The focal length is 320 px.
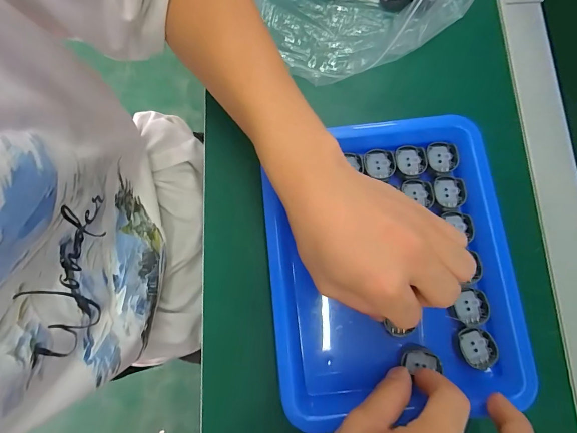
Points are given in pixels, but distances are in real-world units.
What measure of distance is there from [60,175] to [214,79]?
125 millimetres

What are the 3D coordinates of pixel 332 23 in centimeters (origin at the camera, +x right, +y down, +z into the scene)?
(4.4, -19.3, 32.4)

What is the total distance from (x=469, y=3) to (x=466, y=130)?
5.90 inches

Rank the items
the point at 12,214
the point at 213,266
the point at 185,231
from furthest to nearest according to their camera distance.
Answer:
the point at 185,231 → the point at 213,266 → the point at 12,214

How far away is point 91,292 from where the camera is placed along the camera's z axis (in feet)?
0.90

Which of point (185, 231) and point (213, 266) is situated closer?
point (213, 266)

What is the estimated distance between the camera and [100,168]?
268 millimetres

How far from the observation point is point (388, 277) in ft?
0.56

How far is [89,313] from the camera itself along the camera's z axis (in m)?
0.27

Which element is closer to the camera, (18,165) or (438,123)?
(18,165)

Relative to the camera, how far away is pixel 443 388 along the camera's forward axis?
0.19 meters

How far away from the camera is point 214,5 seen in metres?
0.23

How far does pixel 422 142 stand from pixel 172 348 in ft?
1.17

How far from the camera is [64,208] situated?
0.23 m

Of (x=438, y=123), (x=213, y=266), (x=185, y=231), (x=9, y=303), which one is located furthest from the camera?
(x=185, y=231)

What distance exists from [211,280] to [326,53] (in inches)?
9.72

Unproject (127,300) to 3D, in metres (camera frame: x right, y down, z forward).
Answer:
(-0.150, 0.078, 0.303)

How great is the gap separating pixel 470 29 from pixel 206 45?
0.836 ft

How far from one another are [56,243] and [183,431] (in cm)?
88.6

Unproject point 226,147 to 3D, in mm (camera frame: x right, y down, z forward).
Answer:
(-53, -59, 275)

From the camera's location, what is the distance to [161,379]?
2.914 ft

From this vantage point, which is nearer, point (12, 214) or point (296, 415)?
point (12, 214)

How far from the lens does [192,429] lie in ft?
2.93
